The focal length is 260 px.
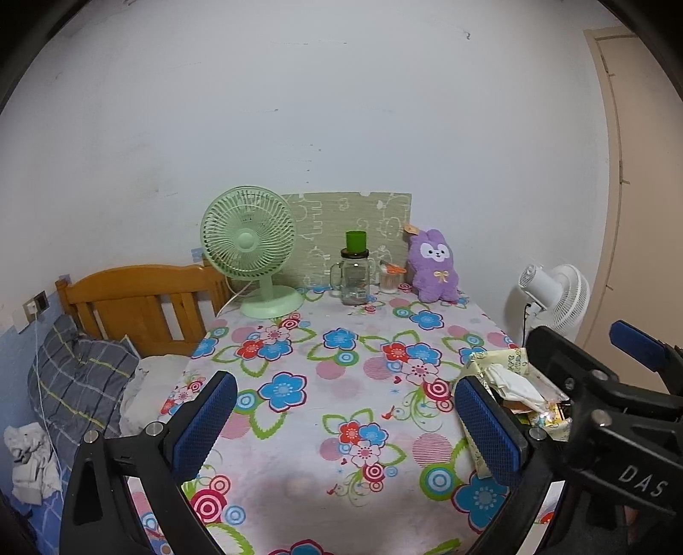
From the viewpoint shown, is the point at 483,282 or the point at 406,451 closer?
the point at 406,451

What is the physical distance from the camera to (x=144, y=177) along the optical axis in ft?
1.936

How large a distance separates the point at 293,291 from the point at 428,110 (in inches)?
26.49

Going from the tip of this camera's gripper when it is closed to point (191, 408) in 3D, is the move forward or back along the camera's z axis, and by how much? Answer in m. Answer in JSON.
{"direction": "back", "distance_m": 0.051}

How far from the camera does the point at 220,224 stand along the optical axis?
48.6cm

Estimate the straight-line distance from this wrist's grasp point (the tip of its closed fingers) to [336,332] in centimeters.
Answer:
44.2

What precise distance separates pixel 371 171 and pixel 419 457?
2.249 feet

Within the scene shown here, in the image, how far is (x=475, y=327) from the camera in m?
0.567

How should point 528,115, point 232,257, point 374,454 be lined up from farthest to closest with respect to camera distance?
1. point 528,115
2. point 232,257
3. point 374,454

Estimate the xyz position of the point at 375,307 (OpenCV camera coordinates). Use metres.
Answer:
(0.079, 0.022, 0.675)

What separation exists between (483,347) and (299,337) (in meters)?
0.396

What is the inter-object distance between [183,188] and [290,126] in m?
0.366

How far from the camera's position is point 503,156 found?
0.663 m

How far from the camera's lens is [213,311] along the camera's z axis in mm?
768

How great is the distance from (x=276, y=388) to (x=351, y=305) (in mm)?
327

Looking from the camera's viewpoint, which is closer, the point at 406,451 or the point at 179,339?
the point at 406,451

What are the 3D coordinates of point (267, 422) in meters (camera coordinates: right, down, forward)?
(-0.113, 0.184, 0.347)

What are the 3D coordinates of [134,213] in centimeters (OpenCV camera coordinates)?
(-69.8, -28.3, 63.2)

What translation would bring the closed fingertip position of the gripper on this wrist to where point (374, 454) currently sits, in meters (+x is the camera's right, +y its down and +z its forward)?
(0.040, 0.167, 0.168)

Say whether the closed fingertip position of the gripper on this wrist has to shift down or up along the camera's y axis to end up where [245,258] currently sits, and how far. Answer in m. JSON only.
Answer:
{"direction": "up", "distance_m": 0.120}

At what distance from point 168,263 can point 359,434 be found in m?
0.776

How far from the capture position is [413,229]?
736 millimetres

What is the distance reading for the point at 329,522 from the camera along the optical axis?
21.1 cm

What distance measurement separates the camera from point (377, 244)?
77.0 centimetres

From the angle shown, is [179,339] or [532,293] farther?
[179,339]

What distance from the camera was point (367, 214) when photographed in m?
0.729

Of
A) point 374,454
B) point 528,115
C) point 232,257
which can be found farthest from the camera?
point 528,115
